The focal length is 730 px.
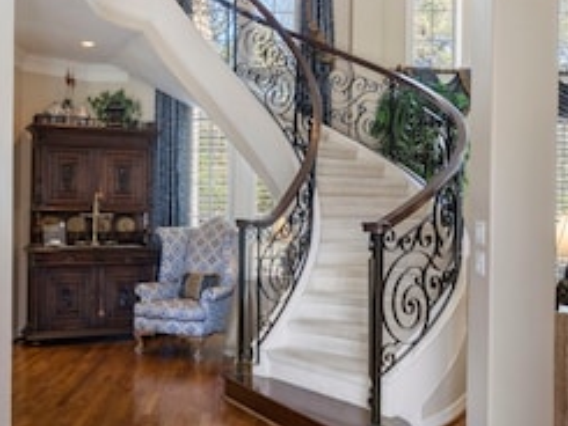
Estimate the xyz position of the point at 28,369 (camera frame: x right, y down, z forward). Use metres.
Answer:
(-2.16, 1.32, 6.02)

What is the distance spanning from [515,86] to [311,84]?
2585 millimetres

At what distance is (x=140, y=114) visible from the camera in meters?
8.00

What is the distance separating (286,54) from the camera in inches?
282

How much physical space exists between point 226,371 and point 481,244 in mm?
2789

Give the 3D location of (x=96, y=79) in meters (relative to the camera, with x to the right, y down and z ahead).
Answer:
(-2.09, -1.48, 7.97)

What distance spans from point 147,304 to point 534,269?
406 centimetres

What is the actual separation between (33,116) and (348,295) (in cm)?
398

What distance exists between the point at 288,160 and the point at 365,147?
84cm

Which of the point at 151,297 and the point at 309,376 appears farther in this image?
the point at 151,297

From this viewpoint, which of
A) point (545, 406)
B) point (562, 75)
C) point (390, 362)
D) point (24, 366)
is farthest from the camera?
point (562, 75)

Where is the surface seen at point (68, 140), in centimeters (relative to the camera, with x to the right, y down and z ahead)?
(-222, -75, 734)

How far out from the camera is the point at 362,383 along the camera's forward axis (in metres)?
4.49

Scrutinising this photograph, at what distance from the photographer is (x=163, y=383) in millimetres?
5618

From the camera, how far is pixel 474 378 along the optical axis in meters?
3.82

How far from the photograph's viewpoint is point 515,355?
12.0 ft

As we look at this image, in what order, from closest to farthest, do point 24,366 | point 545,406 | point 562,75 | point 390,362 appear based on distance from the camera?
point 545,406
point 390,362
point 24,366
point 562,75

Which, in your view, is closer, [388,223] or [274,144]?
[388,223]

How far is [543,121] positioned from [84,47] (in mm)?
4729

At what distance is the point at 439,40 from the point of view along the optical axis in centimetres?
830

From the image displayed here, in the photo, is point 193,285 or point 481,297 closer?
point 481,297

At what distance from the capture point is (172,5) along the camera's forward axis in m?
6.32

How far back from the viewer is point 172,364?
6301 millimetres
